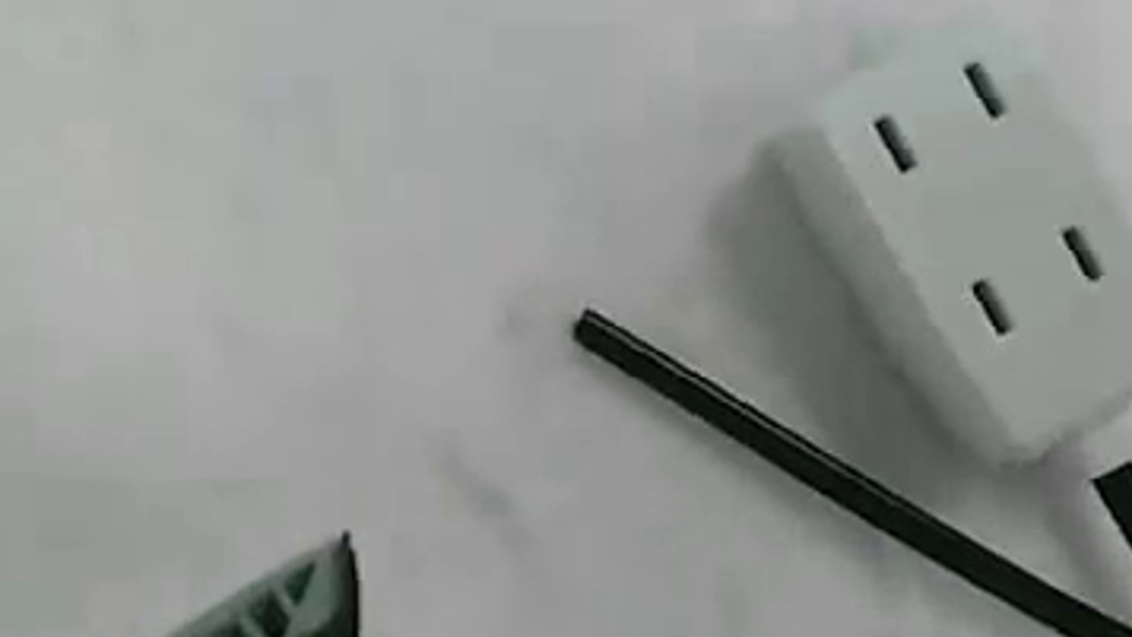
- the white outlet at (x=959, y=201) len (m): 0.047
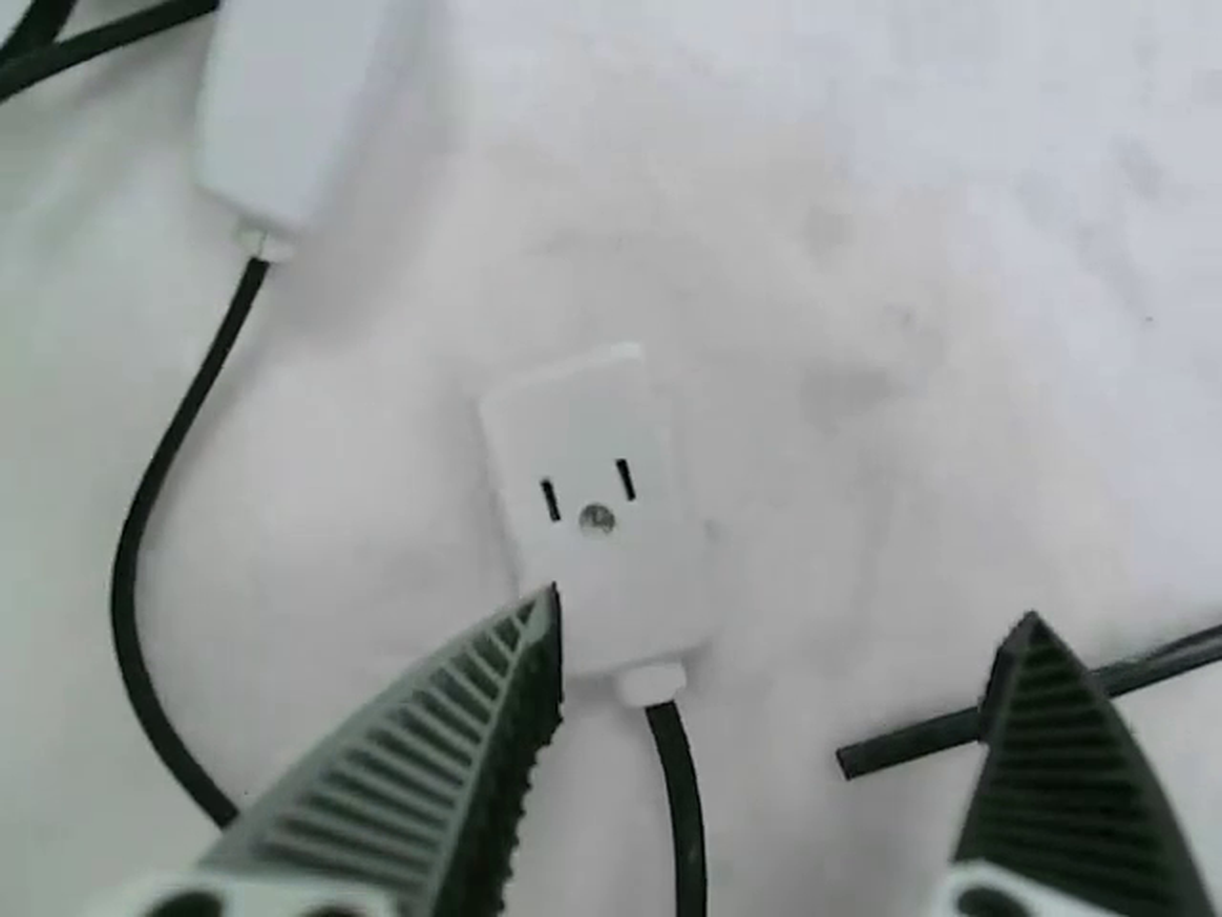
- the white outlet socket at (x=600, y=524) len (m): 0.051
